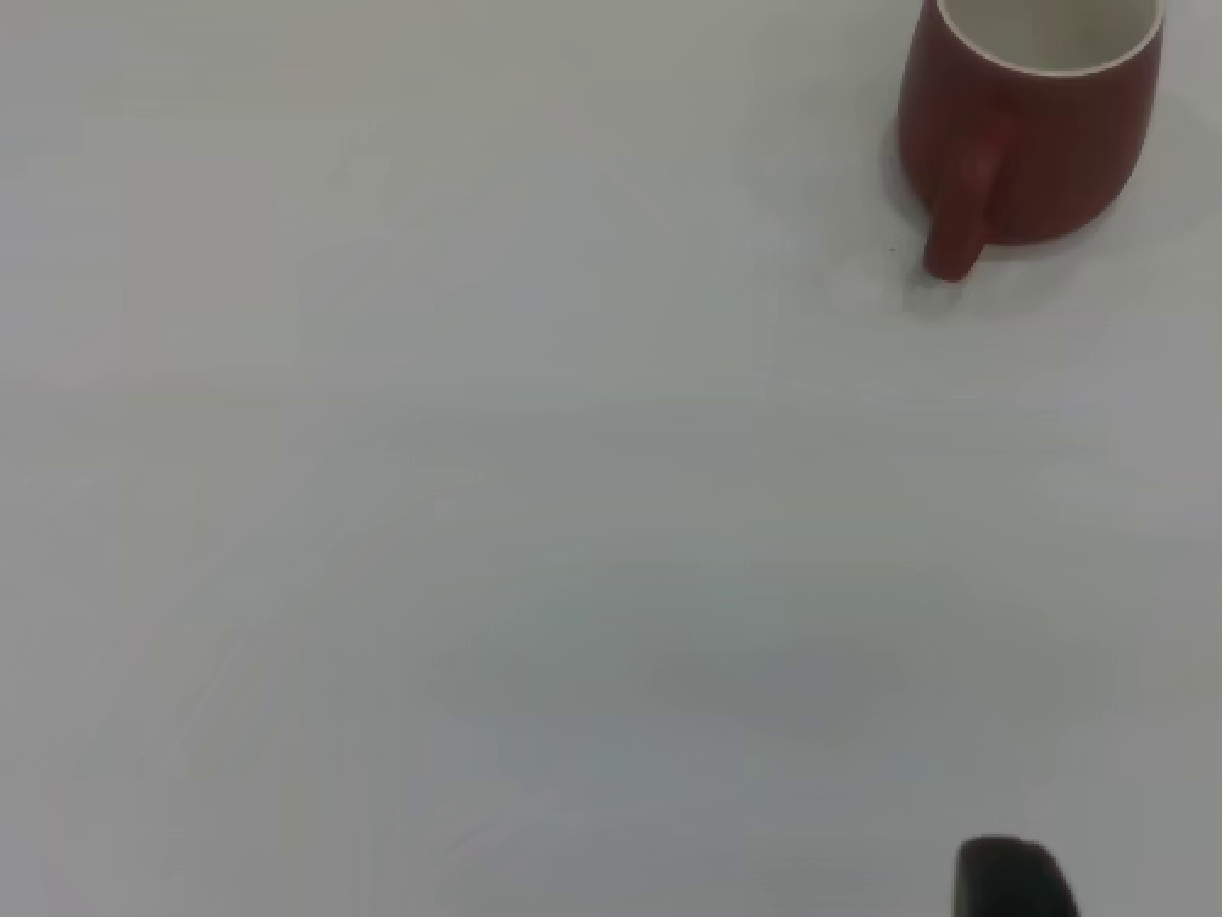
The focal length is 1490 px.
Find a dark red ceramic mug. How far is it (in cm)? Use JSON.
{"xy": [1025, 103], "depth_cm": 49.9}
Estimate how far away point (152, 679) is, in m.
0.493
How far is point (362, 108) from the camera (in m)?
0.597
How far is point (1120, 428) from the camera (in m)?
0.534
